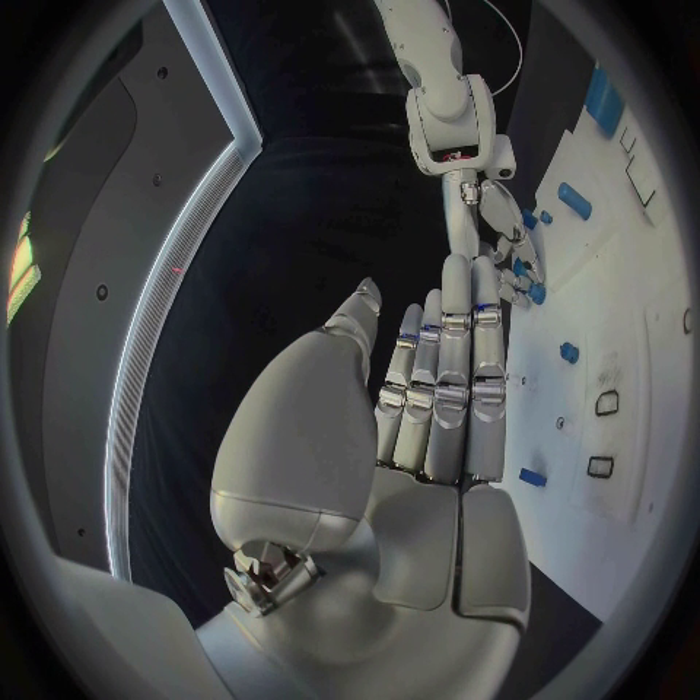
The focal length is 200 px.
Ranking pixel (222, 271) and pixel (201, 398) by depth, the farther comes out as pixel (222, 271).
In the comparison between pixel (430, 242) and pixel (185, 247), the closer to the camera is pixel (430, 242).
By my estimate, pixel (255, 194) is ninety-nine centimetres from the camera.
Pixel (273, 193) lies at roughly ninety-five centimetres from the camera.
The camera is separated from pixel (241, 171) by one hundred twelve centimetres.
Measured in 3D, the distance from pixel (222, 271) to pixel (241, 171) is eighty centimetres.
The direct distance between pixel (430, 242) and pixel (185, 247) works out to one hundred forty-four centimetres.
